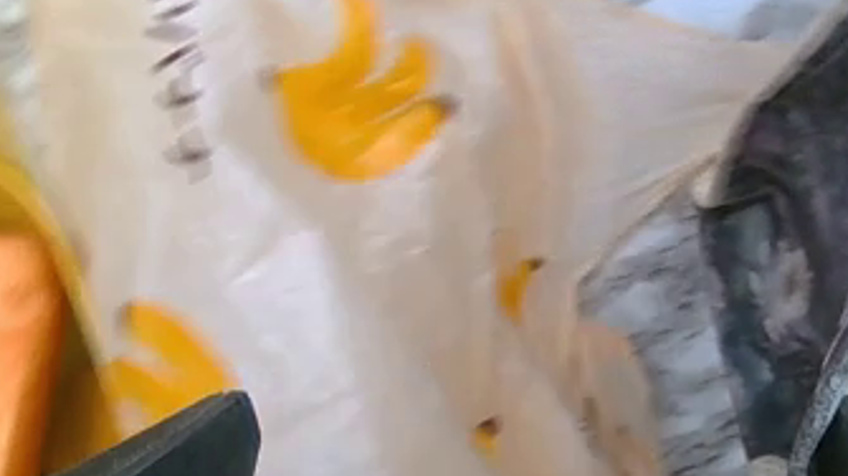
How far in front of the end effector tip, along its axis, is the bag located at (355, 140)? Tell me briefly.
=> The bag located at (355, 140): 10.3 cm.
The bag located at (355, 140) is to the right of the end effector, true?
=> no
